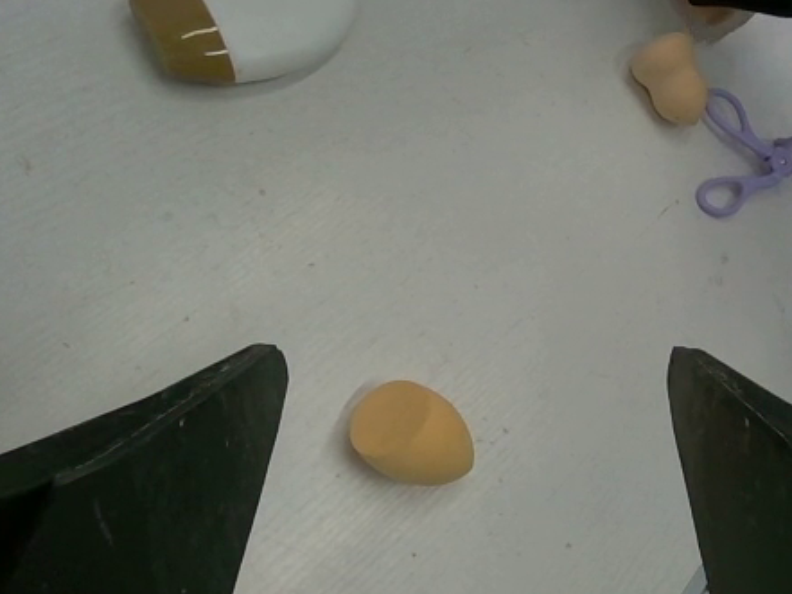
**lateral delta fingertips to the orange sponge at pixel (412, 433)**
Left 3.0 cm

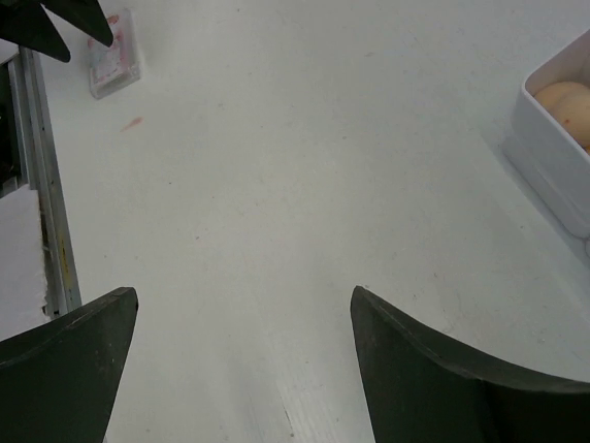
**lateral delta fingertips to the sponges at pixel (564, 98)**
Right 18.7 cm

